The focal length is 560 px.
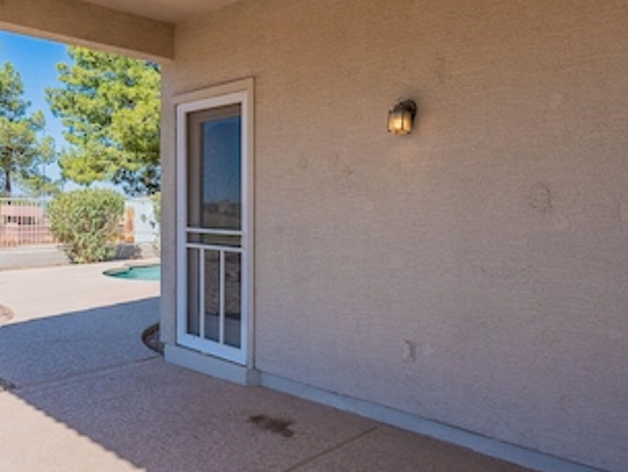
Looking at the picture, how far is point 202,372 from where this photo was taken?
5165 mm

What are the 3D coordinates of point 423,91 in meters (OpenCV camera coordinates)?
(0.68, -0.93, 3.62)

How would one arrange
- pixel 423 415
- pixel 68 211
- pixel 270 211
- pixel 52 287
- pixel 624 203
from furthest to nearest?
pixel 68 211 → pixel 52 287 → pixel 270 211 → pixel 423 415 → pixel 624 203

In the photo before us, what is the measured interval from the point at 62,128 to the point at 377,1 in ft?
52.7

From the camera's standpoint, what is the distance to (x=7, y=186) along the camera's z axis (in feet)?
71.1

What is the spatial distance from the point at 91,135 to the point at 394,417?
51.7ft

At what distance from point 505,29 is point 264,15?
2080 millimetres

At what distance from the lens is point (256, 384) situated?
15.7ft

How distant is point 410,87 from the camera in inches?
145

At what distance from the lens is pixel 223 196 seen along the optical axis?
5.12m

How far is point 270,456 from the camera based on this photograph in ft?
11.2

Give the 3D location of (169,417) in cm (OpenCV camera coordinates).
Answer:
(-105, 129, 399)

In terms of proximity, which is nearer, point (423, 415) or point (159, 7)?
point (423, 415)

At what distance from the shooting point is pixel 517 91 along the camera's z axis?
3.24 m

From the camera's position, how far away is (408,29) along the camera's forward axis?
3.67 meters

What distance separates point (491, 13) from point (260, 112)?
6.55 feet

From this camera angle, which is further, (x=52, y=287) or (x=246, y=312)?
(x=52, y=287)

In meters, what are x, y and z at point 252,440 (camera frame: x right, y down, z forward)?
(-0.42, 1.30, 3.65)

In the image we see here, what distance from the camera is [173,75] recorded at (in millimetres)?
5388

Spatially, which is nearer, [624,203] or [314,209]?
[624,203]

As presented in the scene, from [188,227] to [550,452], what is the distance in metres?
3.56

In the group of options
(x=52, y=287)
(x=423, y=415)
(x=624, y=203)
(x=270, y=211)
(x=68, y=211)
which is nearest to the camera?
(x=624, y=203)

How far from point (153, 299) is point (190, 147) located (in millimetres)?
4374
